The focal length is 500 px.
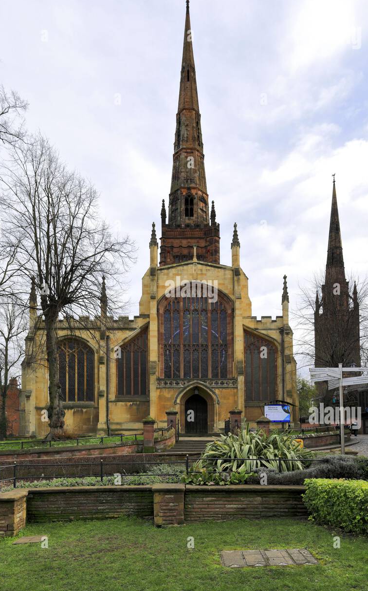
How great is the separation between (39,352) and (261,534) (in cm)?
2135

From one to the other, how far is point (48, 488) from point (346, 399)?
25561 millimetres

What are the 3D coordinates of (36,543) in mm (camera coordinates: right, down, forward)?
(-2508, 4228, 8455)

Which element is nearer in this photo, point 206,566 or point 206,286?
point 206,566

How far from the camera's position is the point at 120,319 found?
3703 cm

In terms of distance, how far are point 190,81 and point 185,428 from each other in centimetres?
3791

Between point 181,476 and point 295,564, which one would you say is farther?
point 181,476

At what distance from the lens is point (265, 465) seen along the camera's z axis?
1125 centimetres

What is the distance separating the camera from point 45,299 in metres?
24.3

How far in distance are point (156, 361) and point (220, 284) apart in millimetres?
7475

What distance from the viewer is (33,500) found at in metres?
10.2

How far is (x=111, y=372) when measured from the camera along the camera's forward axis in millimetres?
36162

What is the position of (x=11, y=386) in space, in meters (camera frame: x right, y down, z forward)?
(-16.85, 8.90, 49.04)

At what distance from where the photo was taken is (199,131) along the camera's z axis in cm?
5448

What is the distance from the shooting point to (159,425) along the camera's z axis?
34.6 metres

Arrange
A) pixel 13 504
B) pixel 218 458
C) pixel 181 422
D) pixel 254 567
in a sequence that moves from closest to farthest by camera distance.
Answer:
1. pixel 254 567
2. pixel 13 504
3. pixel 218 458
4. pixel 181 422

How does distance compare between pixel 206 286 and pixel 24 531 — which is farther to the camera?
pixel 206 286

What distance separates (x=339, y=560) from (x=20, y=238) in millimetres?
20528

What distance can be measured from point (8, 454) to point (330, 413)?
19.2m

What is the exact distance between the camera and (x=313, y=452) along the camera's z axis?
12530 millimetres

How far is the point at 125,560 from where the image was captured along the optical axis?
7.30 metres

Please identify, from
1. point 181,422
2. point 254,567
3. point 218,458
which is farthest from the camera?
point 181,422

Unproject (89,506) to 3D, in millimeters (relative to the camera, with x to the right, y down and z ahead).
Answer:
(-1936, 4330, 10210)
